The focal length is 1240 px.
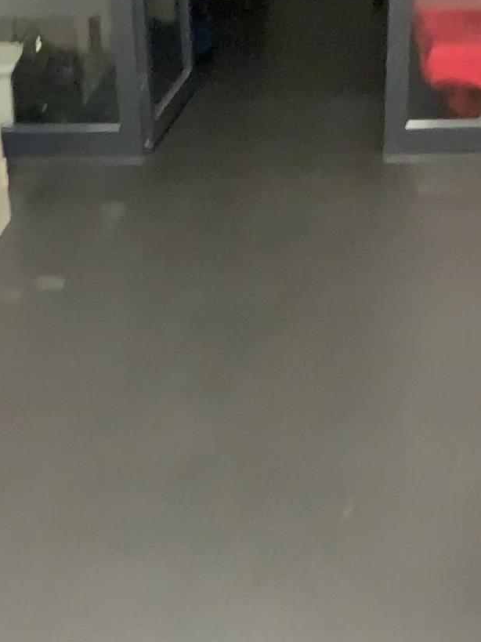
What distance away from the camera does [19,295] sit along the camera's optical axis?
3636mm

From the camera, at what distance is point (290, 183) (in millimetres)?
4551

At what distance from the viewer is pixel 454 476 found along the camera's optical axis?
2.67m

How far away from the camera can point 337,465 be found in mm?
2723

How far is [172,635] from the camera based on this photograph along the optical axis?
7.23 ft

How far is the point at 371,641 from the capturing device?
2174 millimetres

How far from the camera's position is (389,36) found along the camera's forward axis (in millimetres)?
4613

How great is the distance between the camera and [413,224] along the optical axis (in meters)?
4.12

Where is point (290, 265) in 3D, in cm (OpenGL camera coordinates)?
(15, 17, -380)

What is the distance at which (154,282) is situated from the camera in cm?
370

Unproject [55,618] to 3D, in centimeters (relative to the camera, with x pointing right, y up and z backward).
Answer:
(-34, -55, -226)
